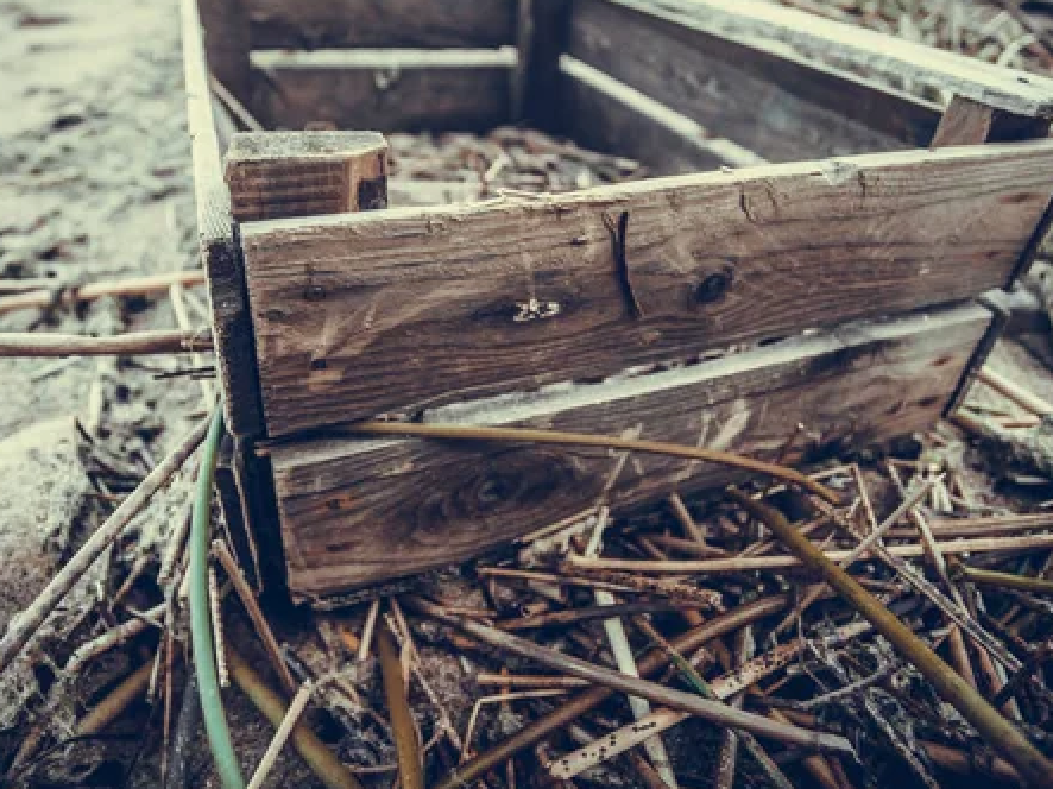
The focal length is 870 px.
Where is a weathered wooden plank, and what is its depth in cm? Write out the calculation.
Position in the image: (593, 291)
Edges: (257, 333), (1049, 198)
Size in the image = sqrt((1049 - 257)^2 + (333 - 198)^2) = 803 px
True size ≈ 33.6 cm
Distance from the camera = focal length * true size / size in the image = 870 * 33.6 / 803 = 36.4 cm
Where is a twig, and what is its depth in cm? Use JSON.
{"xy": [883, 550], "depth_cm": 41.4}
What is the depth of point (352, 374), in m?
0.345
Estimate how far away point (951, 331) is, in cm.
46.0
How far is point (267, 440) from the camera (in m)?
0.357
